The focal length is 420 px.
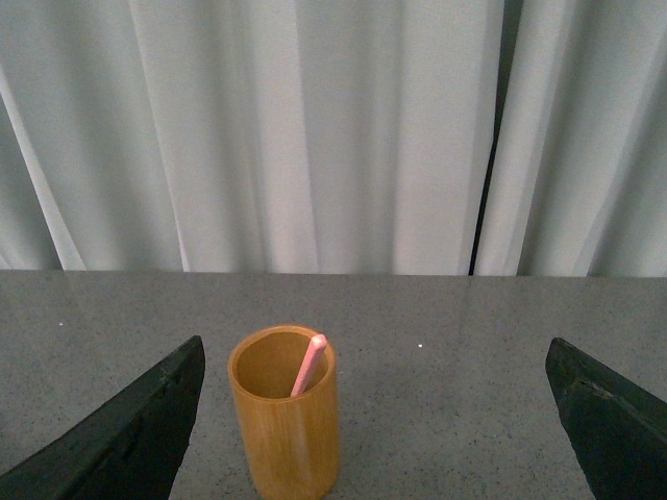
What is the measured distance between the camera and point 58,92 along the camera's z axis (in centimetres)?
52.4

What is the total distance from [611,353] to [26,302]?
0.782 m

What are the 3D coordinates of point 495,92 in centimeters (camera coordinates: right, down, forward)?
(20.1, -20.4, 51.5)

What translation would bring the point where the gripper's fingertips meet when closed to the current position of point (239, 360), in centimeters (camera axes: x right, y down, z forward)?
(-7.9, 5.7, 21.0)

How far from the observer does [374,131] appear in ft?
1.810

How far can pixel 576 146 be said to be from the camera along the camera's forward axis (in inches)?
21.77

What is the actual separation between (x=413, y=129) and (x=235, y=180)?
0.261 meters

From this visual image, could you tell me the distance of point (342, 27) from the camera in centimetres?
47.9

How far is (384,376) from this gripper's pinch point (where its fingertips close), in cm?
38.0

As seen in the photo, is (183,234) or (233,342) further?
(183,234)

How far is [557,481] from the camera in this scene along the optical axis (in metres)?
0.350

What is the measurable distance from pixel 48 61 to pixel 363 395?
0.547m

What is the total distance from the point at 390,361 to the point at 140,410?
0.429 meters

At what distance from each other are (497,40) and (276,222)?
1.205 ft

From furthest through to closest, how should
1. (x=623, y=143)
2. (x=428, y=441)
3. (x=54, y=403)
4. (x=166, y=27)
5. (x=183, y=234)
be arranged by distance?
1. (x=183, y=234)
2. (x=623, y=143)
3. (x=166, y=27)
4. (x=54, y=403)
5. (x=428, y=441)

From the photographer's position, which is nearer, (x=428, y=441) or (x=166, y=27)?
(x=428, y=441)

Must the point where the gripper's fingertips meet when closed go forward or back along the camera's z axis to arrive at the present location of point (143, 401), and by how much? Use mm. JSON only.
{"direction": "back", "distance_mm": 25}

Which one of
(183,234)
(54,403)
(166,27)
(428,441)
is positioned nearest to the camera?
(428,441)

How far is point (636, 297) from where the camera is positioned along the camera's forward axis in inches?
22.93

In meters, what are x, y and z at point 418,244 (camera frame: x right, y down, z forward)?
(0.125, -0.016, 0.617)

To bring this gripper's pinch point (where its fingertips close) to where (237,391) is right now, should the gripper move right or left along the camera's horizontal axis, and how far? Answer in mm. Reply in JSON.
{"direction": "left", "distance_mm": 74}

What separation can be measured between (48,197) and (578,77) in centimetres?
73.8

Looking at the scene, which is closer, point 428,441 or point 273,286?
point 428,441

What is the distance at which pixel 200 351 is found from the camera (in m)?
0.099

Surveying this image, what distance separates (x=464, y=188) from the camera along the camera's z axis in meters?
0.561

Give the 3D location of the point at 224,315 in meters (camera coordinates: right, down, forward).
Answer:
(-0.148, 0.081, 0.561)

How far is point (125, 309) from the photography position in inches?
22.60
